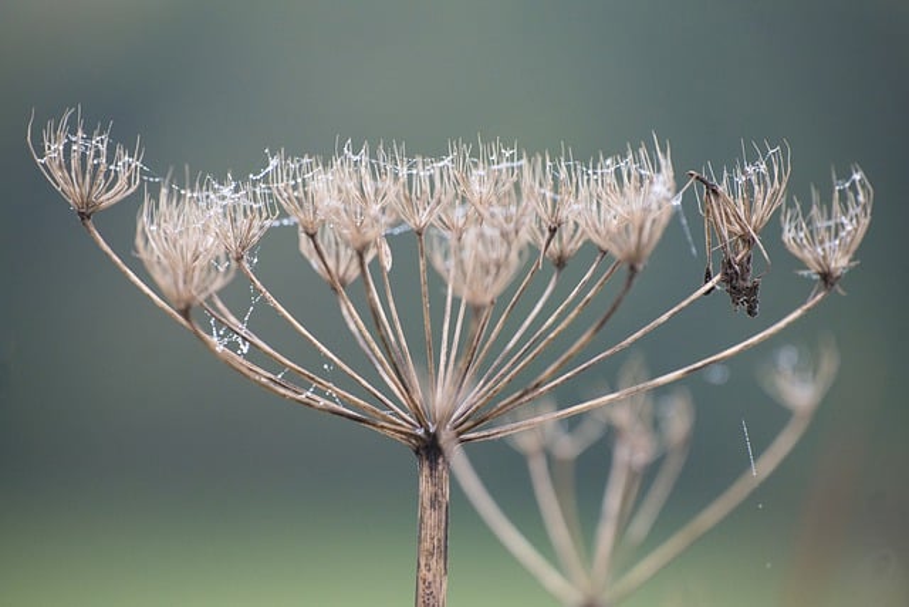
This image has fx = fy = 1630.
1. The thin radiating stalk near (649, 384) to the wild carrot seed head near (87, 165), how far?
Approx. 94 millimeters
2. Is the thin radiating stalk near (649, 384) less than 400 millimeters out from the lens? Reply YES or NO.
YES
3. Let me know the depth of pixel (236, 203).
Approx. 249 millimeters
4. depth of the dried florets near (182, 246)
Approx. 226 millimeters
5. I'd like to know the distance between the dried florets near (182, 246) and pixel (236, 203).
Approx. 25 millimeters
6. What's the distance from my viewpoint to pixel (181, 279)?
Approx. 222 millimeters
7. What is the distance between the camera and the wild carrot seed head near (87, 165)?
Approx. 250 millimeters
